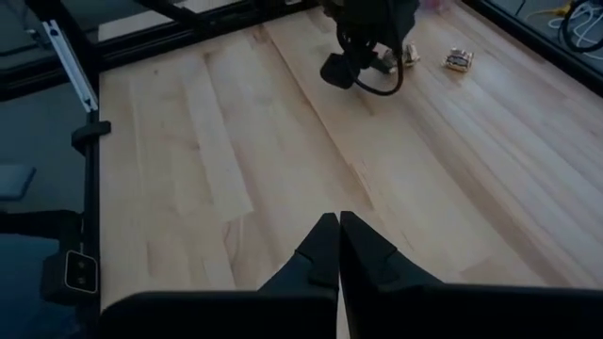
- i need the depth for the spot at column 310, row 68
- 53.7 centimeters.
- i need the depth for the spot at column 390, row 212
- 37.3 centimeters.
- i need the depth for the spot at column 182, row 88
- 53.7 centimeters.
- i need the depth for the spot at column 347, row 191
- 39.4 centimeters.
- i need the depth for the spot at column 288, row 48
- 57.6 centimeters.
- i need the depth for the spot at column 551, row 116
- 43.3 centimeters.
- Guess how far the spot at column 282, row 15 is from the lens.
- Close to 64.1 centimeters.
